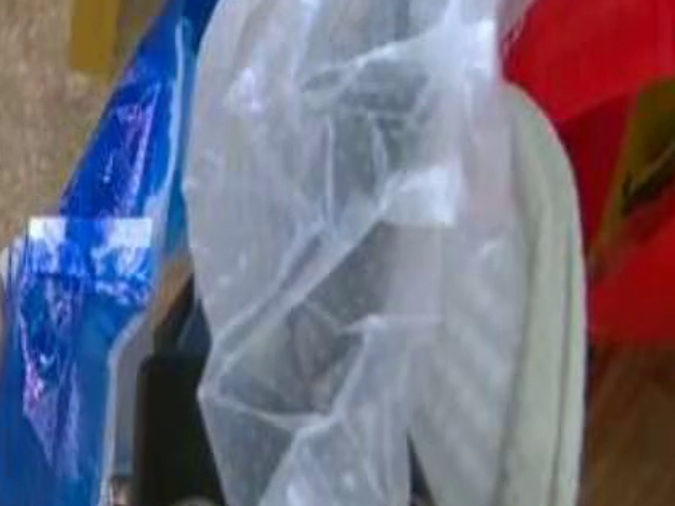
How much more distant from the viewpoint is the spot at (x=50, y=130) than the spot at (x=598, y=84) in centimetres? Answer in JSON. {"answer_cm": 28.3}
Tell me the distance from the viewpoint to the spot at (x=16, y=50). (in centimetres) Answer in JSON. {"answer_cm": 42.2}
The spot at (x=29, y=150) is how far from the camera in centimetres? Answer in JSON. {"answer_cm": 40.3}
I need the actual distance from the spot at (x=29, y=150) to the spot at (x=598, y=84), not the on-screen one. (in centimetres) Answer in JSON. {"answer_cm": 34.0}
